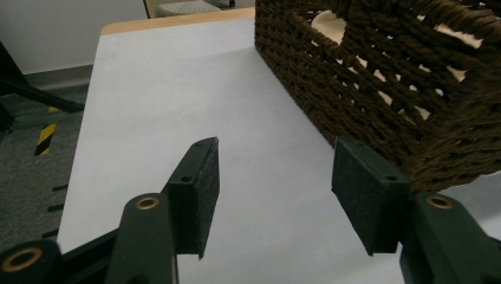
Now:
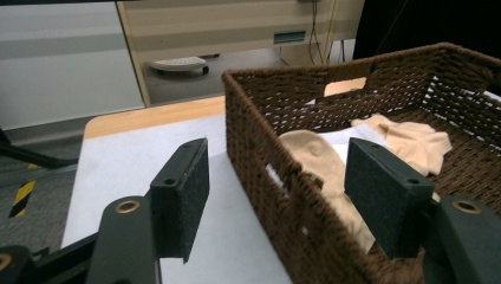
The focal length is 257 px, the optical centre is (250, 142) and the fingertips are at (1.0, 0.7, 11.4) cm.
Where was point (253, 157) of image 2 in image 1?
[291, 17]
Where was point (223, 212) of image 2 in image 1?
[254, 93]
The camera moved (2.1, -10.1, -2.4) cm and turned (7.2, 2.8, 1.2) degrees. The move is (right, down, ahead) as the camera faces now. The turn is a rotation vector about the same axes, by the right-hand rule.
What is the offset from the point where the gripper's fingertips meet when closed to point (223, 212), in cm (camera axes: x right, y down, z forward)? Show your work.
Same point in image 1: (254, 93)
Lens distortion: small
Without the rotation = (254, 93) rotated by (-7.2, -2.8, -1.2) degrees = (241, 126)
Disparity in y = 126 - 212 = -86 px
Pixels from centre = 126 - 142 = -16 px
Depth = (focal length * move down - pixels from centre * move ahead) / disparity = (257 * (-10.1) - (-16) * (-2.4)) / (-86) = (-2595.7 - 38.4) / (-86) = -2634.1 / (-86) = 30.6 cm
Right of the camera = (x - centre x) * depth / focal length = (223 - 250) * 30.6 / 257 = -3.2 cm
Down from the camera = (y - centre y) * depth / focal length = (212 - 142) * 30.6 / 257 = 8.3 cm
Offset = (right, down, depth) - fingertips = (-3.2, 8.3, 30.6) - (1.0, 0.7, 11.4) = (-4.2, 7.6, 19.2) cm
Between the fingers? no
